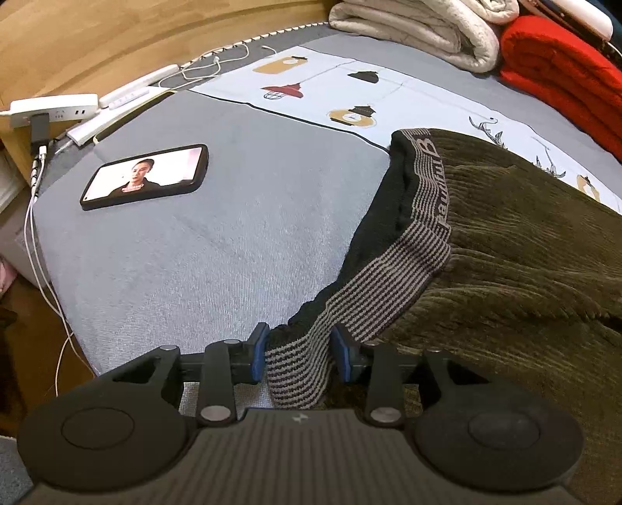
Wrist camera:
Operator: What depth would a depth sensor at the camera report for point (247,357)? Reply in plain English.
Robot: I'd say 4.1 inches.
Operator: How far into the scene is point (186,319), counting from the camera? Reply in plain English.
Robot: It's roughly 7.7 inches from the lens.
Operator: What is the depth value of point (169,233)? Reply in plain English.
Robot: Estimated at 9.6 inches.
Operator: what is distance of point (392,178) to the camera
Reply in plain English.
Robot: About 9.3 inches.
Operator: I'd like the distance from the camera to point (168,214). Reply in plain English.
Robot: I'd say 10.2 inches.
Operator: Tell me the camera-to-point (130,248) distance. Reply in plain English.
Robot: 9.3 inches, roughly.
